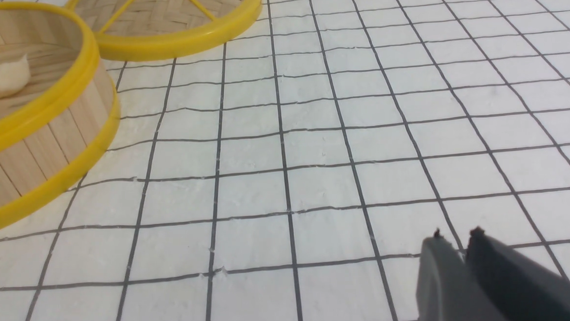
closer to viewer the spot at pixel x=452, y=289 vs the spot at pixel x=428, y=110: the spot at pixel x=452, y=289
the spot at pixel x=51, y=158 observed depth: 12 inches
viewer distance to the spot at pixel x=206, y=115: 14 inches
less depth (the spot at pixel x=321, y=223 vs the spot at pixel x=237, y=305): the spot at pixel x=237, y=305
